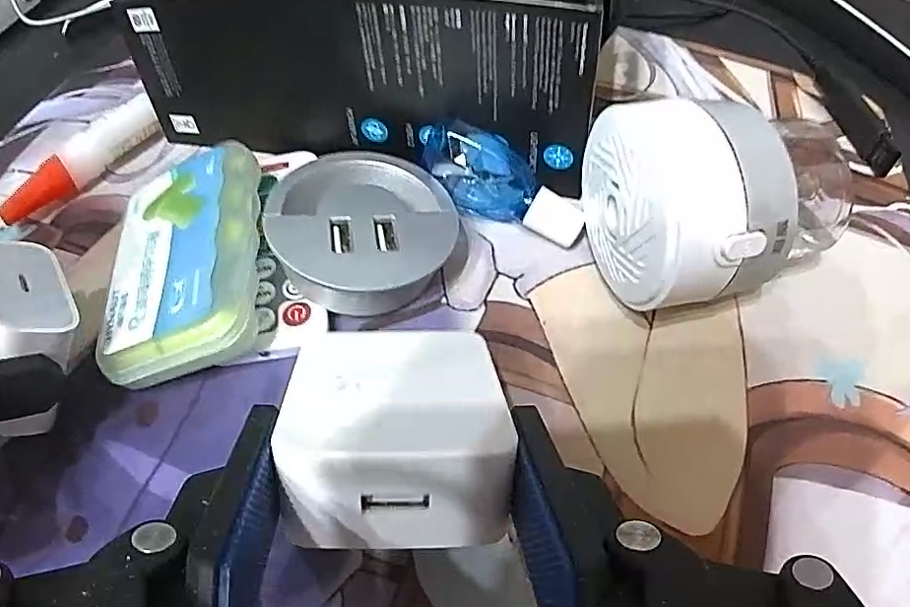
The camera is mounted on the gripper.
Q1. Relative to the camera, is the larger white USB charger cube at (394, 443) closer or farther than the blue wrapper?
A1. Closer

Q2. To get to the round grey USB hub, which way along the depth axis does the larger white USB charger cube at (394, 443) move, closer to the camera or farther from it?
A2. Farther

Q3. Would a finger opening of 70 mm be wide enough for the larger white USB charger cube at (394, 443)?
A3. Yes

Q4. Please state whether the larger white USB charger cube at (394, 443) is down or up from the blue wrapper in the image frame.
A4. Down

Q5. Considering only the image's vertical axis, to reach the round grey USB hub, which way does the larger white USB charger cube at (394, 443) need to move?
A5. Up

